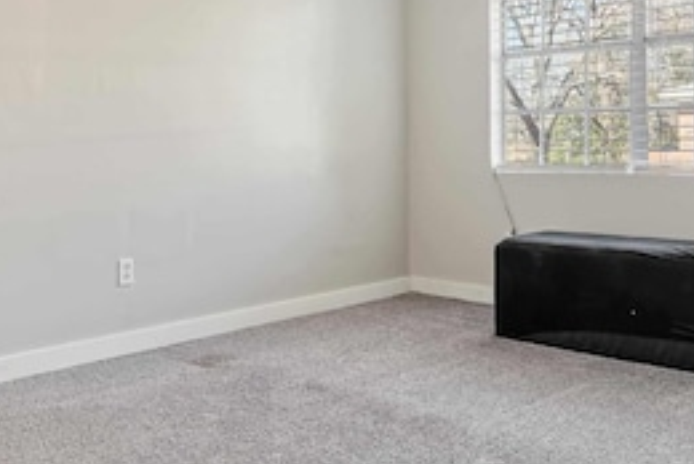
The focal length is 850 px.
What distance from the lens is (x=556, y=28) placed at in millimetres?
4545

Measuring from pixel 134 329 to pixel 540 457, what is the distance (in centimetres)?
197

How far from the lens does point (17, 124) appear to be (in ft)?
11.0

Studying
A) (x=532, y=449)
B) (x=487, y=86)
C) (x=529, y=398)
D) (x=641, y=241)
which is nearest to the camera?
(x=532, y=449)

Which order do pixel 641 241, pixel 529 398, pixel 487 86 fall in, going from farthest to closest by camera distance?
pixel 487 86 > pixel 641 241 > pixel 529 398

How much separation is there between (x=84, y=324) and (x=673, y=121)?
2.90 metres

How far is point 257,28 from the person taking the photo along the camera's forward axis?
429 centimetres

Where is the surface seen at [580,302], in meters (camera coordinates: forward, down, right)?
(3.86, 0.30, 1.03)

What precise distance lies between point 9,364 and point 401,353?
5.40 ft

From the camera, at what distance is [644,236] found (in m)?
4.25

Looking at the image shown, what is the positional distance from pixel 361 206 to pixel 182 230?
1295mm

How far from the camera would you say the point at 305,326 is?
4335 millimetres

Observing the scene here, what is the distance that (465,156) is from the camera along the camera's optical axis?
16.2 feet

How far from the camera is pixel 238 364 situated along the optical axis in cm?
363

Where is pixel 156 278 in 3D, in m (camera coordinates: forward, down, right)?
(3.92, 0.21, -0.88)

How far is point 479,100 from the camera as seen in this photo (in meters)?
4.85

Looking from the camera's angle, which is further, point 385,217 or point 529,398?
point 385,217

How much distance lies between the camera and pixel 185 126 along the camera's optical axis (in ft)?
13.1

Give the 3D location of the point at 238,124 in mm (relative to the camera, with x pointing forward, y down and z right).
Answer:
(4240, -550, -549)

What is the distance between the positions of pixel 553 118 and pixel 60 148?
2.58 m

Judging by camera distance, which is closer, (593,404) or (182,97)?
(593,404)

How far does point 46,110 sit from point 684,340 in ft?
9.07
